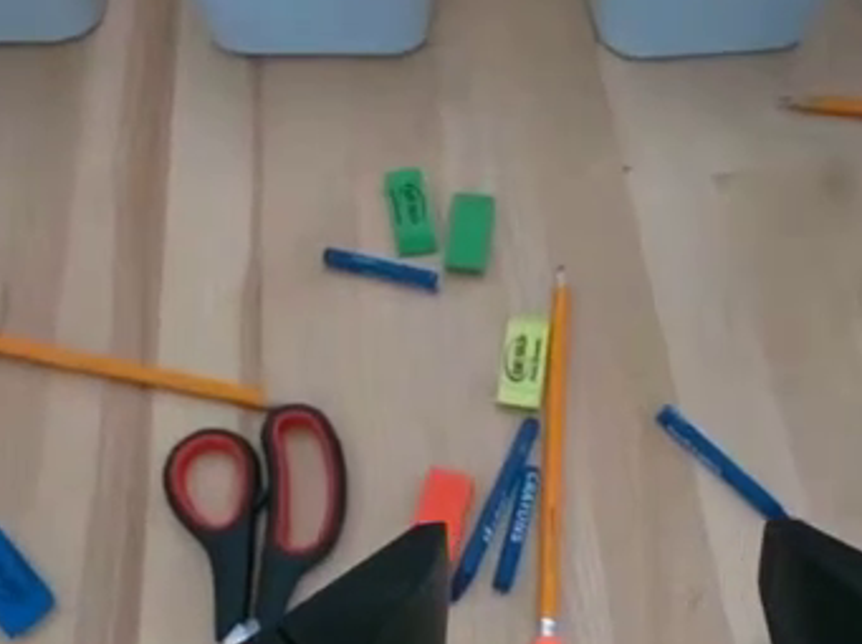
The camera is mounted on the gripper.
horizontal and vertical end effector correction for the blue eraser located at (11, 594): left by 21 cm / down by 12 cm
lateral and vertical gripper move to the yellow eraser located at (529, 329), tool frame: left by 1 cm / down by 4 cm
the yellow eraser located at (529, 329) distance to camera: 38 cm
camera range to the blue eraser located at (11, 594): 32 cm
